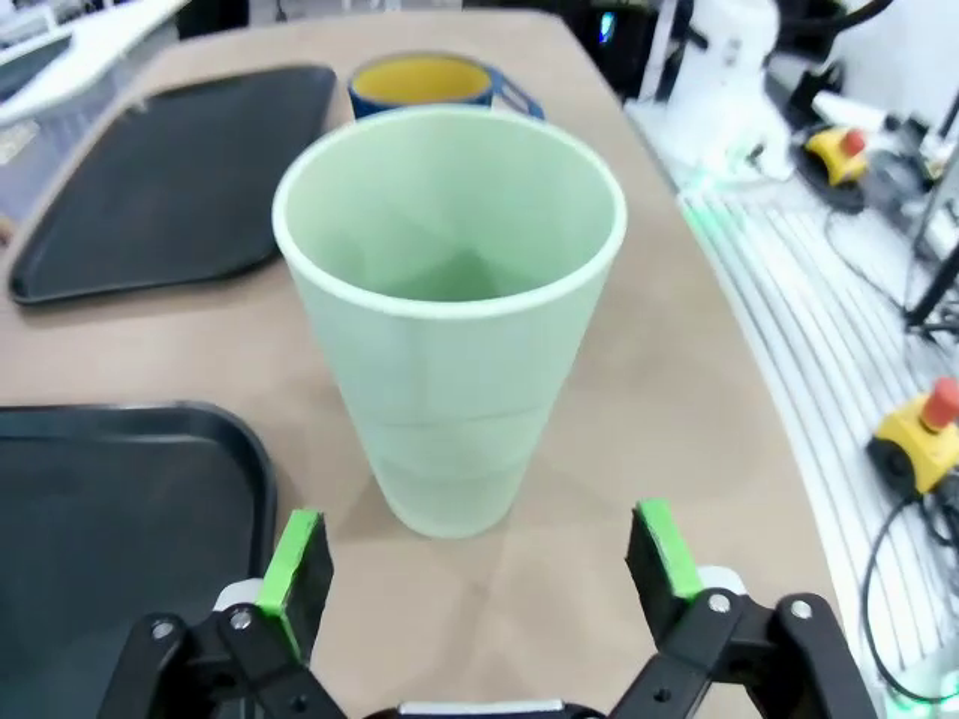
**For a two-finger grasp, how wide is the mint-green tumbler at 451,232 in cm?**
7.8

**From the camera's point of view, is the black tray at 138,510 or the mug at 411,78 farther away?**
mug

**What's the range from the camera to the mint-green tumbler at 451,232 in cm?**
17.7

